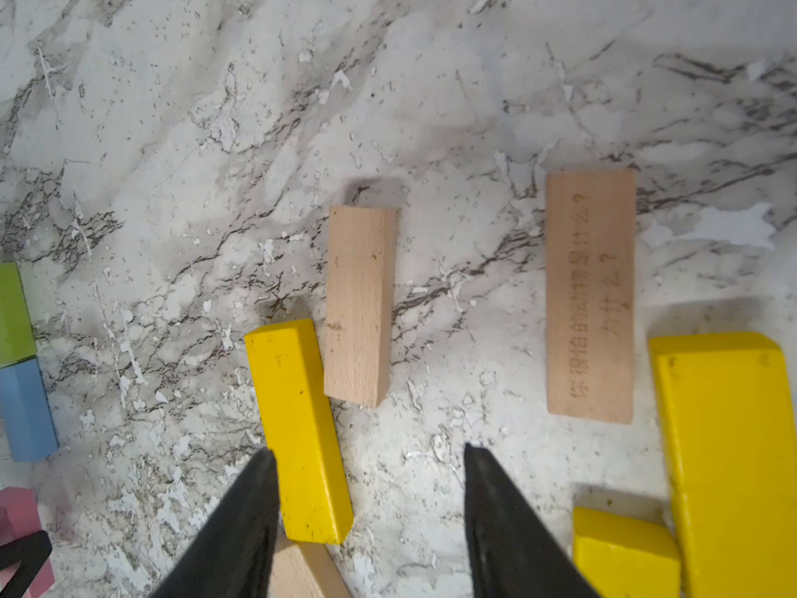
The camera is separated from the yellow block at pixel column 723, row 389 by 11.8 centimeters.
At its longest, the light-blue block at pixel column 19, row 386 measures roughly 6.1 centimeters.
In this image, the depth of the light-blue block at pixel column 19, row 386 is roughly 26.4 centimeters.
